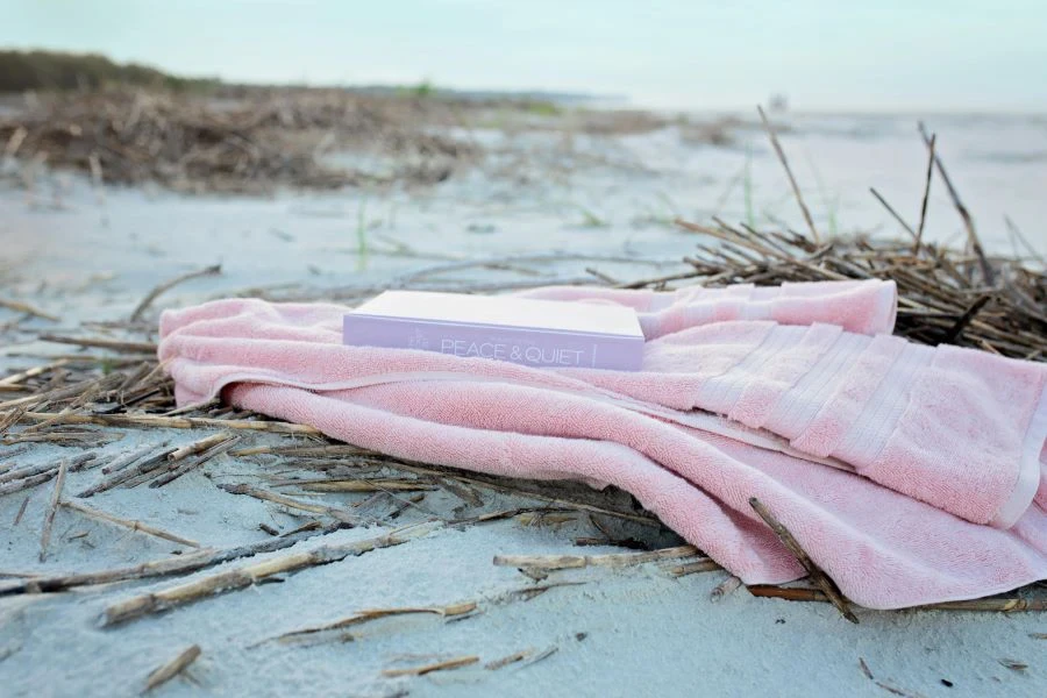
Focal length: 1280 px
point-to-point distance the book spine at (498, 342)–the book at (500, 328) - 1.3cm
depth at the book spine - 110.7cm
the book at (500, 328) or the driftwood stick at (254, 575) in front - the driftwood stick
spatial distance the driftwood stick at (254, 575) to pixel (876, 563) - 43.8cm
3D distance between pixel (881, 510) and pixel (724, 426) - 13.6cm
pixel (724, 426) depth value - 102.4cm
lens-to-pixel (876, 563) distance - 91.7cm
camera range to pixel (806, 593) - 93.5cm
